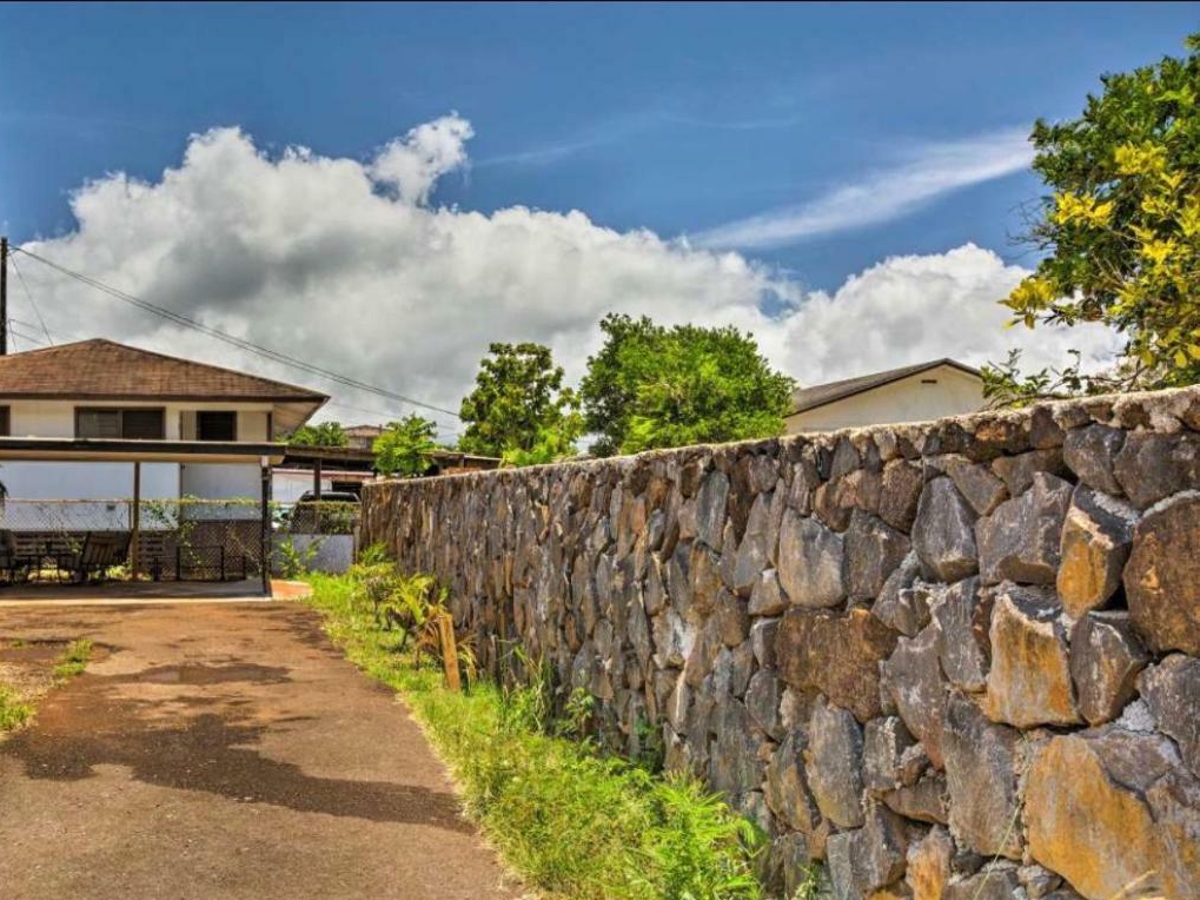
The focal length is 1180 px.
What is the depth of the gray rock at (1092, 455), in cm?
300.6
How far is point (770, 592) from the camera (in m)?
4.77
